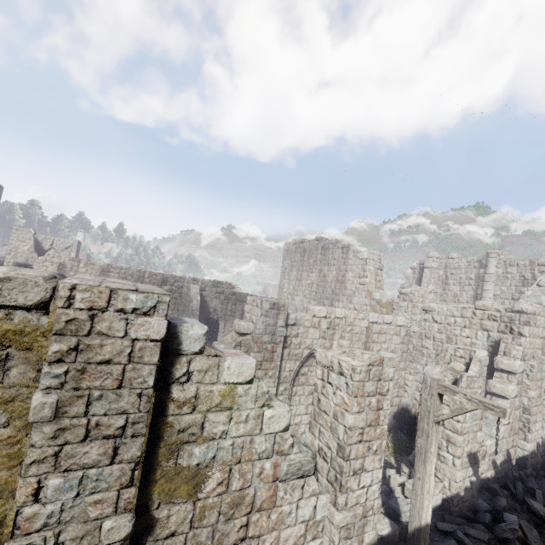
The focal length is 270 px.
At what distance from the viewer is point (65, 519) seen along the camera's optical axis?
3375mm

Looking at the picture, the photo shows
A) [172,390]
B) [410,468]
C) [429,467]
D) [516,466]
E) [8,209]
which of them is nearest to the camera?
[172,390]

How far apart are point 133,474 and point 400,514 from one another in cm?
787

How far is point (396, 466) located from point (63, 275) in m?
13.3

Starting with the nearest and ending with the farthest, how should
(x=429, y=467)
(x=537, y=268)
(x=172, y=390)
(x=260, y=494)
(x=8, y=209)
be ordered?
(x=172, y=390) < (x=260, y=494) < (x=429, y=467) < (x=537, y=268) < (x=8, y=209)

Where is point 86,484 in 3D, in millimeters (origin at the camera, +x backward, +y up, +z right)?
(-3480, -2703, -2377)

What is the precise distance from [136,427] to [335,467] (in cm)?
444

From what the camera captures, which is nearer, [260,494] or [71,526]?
[71,526]

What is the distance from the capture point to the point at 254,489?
5.05 meters

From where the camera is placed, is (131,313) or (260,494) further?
(260,494)

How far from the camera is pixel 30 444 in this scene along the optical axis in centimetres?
320

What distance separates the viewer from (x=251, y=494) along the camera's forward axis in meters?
5.02

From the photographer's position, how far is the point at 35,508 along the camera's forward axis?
323 centimetres

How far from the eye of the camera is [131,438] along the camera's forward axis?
3730mm

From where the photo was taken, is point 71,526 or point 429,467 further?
point 429,467

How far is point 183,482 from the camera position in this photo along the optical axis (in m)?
4.36

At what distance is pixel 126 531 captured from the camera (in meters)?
3.67

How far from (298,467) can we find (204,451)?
2.12 meters

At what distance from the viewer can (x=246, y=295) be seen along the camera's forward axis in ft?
85.1

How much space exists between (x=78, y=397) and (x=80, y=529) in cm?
168

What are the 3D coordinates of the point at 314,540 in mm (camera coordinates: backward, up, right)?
(-5777, -5678, 894)

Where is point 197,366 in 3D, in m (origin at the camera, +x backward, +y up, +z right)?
(-4.50, -1.55, -1.24)

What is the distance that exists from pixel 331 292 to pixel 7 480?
67.1 feet
